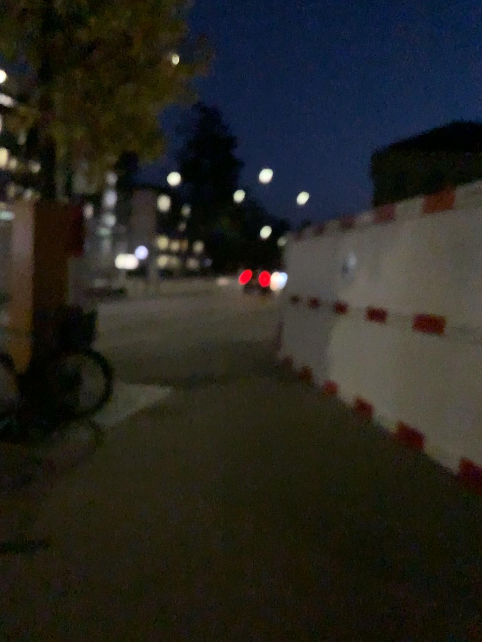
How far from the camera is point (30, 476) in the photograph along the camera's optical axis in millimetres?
3549

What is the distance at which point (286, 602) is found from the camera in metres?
2.32

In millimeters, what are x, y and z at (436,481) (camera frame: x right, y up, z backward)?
(1373, -1170, -3822)

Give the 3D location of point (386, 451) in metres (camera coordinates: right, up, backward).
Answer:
(1.18, -1.11, -4.42)

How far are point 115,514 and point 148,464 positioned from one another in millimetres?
804

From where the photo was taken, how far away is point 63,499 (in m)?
3.23

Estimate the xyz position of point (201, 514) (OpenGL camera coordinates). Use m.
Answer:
(-0.22, -1.14, -3.11)

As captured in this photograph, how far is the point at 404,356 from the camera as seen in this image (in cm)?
496

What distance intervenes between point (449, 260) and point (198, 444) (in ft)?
8.01

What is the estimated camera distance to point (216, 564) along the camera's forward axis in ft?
8.48

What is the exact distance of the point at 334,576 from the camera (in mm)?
2521

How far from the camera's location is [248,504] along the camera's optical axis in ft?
10.7

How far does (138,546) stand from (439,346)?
2813 millimetres

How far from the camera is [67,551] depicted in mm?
2639

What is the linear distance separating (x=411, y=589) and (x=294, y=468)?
150cm

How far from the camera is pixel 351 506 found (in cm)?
330
